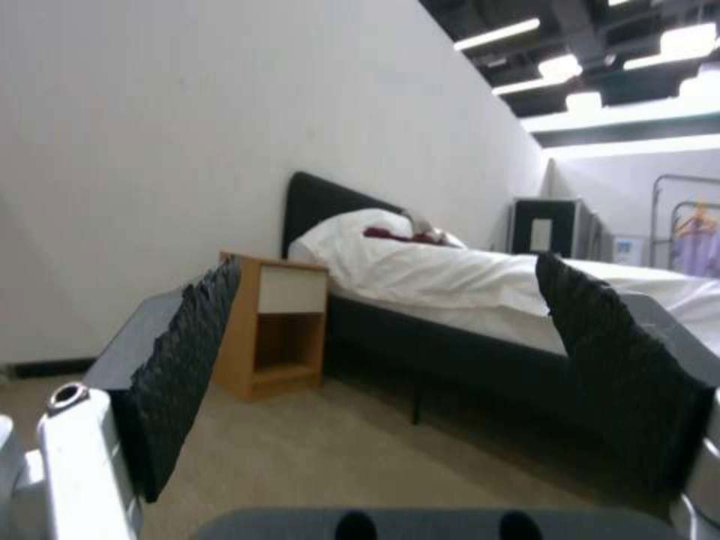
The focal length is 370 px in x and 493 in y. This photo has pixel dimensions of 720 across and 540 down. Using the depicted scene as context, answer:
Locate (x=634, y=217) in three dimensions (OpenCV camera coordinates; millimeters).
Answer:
(2983, -443, 3966)

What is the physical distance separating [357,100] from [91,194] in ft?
4.85

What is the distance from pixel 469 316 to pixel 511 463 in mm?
392

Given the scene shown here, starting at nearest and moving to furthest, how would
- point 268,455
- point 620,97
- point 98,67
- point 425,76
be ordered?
point 268,455
point 98,67
point 425,76
point 620,97

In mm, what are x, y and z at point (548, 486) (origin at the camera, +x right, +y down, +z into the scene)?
(572, 494, 1112)

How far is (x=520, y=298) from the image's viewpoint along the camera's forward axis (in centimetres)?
111.8

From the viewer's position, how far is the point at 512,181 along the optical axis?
409.4 centimetres

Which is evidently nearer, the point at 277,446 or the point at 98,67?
the point at 277,446

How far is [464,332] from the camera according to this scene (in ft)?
4.12

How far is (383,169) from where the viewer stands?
8.278 ft

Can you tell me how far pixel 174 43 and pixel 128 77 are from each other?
220 millimetres

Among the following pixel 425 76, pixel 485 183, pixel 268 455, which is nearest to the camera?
pixel 268 455

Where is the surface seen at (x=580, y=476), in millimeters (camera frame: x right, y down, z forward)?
(713, 503, 1185)

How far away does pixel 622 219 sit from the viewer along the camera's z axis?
404.8 cm

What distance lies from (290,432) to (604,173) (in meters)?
4.46

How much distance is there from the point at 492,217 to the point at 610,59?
298.4 centimetres

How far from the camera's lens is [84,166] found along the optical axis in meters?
1.34

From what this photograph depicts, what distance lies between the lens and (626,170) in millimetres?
4064

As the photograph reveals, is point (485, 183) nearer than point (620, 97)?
Yes

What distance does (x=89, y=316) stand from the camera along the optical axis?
1387 mm

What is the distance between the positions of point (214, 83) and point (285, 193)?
0.53 m

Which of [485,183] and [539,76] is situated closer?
[485,183]

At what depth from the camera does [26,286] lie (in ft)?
4.10
